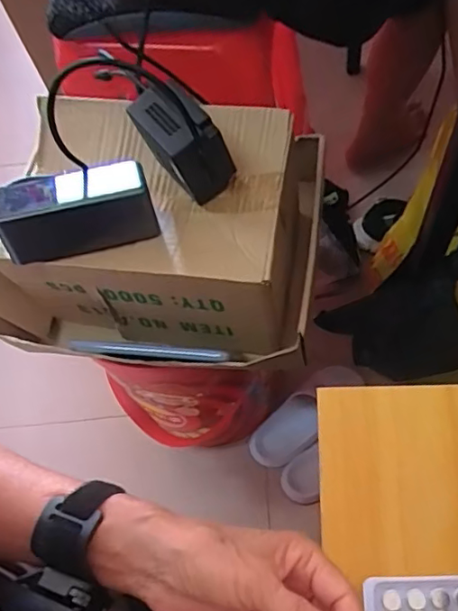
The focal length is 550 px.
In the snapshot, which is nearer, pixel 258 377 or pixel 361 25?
pixel 258 377

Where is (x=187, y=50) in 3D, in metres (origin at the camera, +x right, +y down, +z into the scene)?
(-0.044, -0.291, 0.700)

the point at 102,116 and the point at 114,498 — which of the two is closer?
the point at 114,498

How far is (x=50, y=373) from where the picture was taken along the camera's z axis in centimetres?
116.4

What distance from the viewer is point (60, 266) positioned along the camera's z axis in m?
0.511

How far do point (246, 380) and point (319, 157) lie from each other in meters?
0.289

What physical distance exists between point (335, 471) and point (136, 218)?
274 millimetres

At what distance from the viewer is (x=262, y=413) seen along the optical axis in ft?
2.897

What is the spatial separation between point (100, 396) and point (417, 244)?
766 mm

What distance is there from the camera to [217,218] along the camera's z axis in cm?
53.1

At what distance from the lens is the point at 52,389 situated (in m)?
1.162

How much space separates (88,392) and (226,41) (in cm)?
74.7

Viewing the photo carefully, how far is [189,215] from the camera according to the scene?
539mm

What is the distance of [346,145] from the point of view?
1.092m

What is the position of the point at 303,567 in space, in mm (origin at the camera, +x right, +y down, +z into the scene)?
(40, 143, 280)

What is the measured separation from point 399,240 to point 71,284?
63.2 cm

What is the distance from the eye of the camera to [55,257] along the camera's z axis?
51.4 cm

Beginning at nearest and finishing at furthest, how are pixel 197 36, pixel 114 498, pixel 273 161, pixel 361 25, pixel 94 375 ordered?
pixel 114 498 → pixel 273 161 → pixel 197 36 → pixel 361 25 → pixel 94 375

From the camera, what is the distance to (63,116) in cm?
61.1

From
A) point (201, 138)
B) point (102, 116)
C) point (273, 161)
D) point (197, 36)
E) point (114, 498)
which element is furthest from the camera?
point (197, 36)

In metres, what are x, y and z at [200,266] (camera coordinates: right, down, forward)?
(-0.023, -0.031, 0.497)

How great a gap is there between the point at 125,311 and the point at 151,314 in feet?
0.090

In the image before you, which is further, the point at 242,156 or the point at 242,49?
the point at 242,49
